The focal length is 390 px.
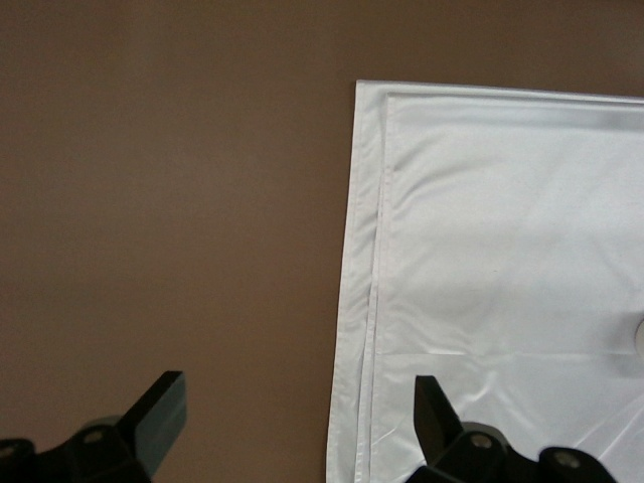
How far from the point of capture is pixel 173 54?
0.51 m

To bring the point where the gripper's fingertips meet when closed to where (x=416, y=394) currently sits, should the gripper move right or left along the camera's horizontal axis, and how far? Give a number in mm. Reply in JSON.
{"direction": "right", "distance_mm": 45}

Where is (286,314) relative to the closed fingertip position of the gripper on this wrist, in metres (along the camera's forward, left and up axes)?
(0.383, 0.044, -0.034)

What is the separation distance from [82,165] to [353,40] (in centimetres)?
40.2

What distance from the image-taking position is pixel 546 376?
1.822 ft

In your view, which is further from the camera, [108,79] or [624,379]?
[624,379]

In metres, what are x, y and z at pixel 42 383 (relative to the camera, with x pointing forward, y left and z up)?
(0.557, 0.407, -0.199)

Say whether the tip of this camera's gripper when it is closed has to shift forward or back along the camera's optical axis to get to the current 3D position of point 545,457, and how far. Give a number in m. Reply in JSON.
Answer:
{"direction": "back", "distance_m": 0.067}

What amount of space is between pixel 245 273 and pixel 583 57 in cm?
53.6

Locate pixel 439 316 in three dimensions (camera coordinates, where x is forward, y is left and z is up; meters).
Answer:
(0.546, -0.160, -0.099)

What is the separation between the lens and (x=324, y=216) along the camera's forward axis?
53.3 cm

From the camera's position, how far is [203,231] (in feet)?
1.76

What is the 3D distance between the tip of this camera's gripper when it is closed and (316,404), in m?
0.43

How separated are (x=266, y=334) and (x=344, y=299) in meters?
0.12

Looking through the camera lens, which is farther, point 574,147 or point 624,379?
point 624,379

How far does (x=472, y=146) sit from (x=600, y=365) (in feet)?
1.20

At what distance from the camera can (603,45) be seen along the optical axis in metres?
0.51

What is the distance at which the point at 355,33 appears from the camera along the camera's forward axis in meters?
0.51

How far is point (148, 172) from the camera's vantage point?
0.53 m

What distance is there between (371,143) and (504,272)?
0.839 ft

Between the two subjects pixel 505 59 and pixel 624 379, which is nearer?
pixel 505 59

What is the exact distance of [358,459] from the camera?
1.857 ft

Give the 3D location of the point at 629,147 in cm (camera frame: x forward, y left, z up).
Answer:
(52.2, -41.1, 13.3)

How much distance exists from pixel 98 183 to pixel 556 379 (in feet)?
2.30

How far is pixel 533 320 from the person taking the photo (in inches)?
21.51
